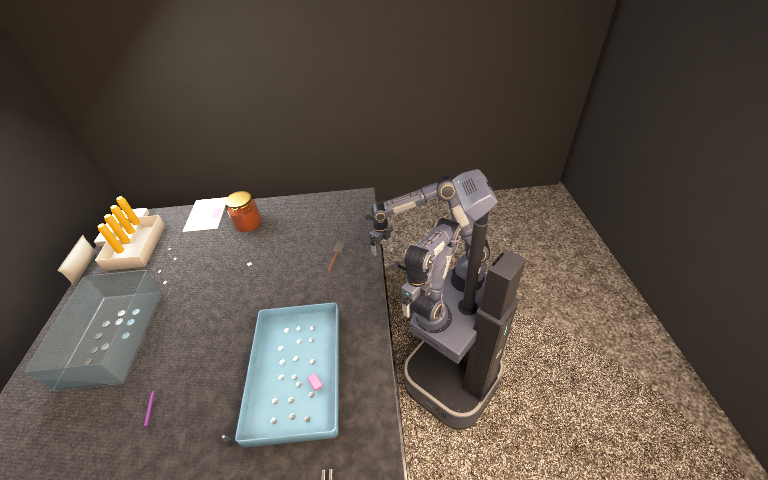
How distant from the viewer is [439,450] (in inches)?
83.32

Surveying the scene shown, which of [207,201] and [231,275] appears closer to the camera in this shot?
[231,275]

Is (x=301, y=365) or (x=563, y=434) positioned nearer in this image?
(x=301, y=365)

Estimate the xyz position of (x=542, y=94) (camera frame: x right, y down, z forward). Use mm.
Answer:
(1278, -1173, 3094)

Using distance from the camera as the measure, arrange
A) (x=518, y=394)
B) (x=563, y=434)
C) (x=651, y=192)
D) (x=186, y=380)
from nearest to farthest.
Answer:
(x=186, y=380)
(x=563, y=434)
(x=518, y=394)
(x=651, y=192)

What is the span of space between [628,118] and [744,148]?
3.003ft

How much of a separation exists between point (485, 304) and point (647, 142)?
1904 millimetres

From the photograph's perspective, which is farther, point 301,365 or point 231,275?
point 231,275

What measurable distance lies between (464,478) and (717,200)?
201.8cm

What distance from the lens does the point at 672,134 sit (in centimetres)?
234.2

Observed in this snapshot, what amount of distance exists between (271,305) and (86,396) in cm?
84.9

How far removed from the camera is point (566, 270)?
2972mm

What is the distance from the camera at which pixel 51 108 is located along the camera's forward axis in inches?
110.87

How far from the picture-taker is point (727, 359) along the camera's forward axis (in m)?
2.12

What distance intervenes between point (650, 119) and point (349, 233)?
210.0 cm

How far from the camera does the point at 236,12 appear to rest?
2.53 meters

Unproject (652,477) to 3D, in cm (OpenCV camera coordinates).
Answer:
(137.7, 121.8, 196.8)

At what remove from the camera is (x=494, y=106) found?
3.13 metres

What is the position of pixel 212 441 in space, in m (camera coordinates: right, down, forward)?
(-0.672, 0.789, 1.503)

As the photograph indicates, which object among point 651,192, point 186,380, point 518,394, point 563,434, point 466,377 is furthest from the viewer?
point 651,192

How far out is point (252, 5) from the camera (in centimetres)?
250.8

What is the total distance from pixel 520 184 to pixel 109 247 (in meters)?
3.33

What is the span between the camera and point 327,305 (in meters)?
1.87
